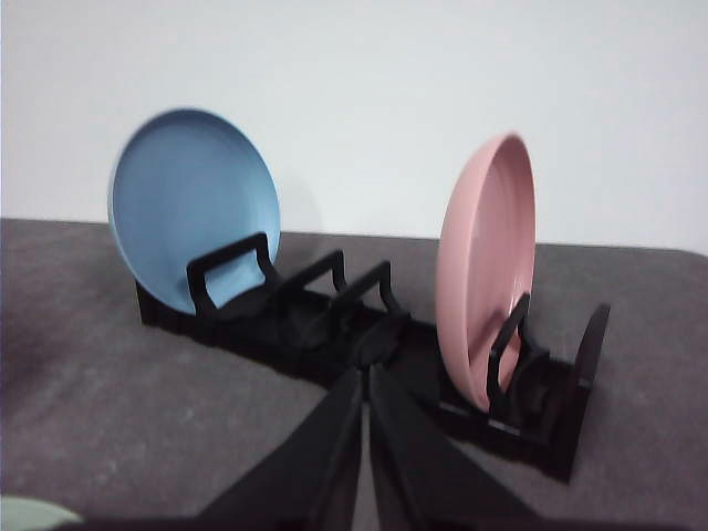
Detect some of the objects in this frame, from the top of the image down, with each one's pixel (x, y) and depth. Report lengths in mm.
1. blue plate: [189, 185], 495 mm
2. pink plate: [486, 249], 402 mm
3. black dish rack: [314, 324], 452 mm

